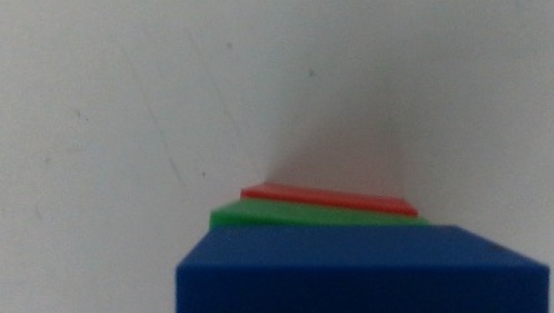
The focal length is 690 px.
(1) Straight-line distance, pixel 385,147 to pixel 222,193? I need it in cm.
Solution: About 5.9 centimetres.
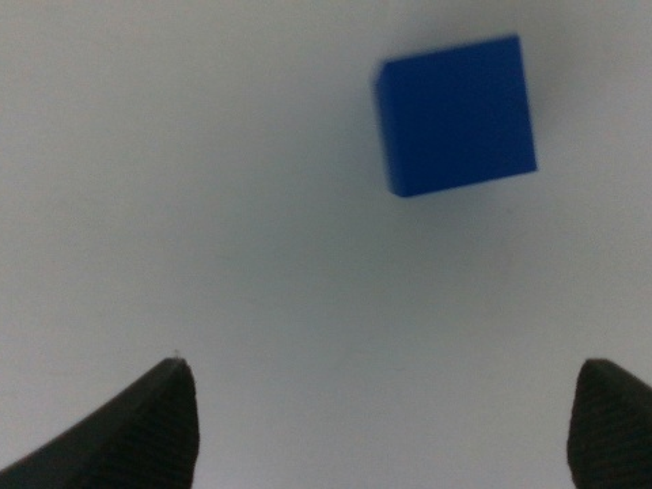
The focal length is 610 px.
(2) Straight-line distance, pixel 348,251 to the blue cube at 459,117? I need it in cm.
Solution: About 9.0 centimetres.
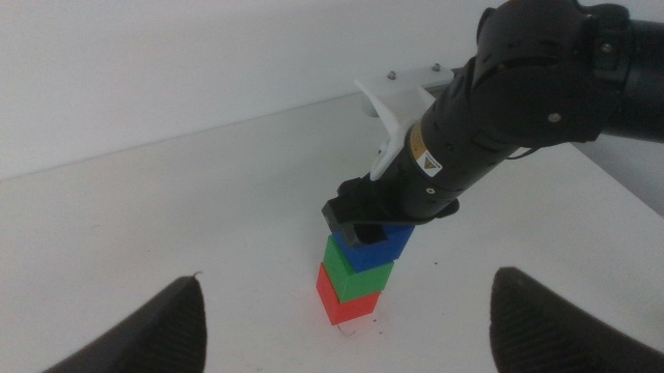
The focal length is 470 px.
(3) Straight-line distance, pixel 30,251 to the white bracket at 389,108? I need it in cm.
Solution: About 44.7 centimetres.
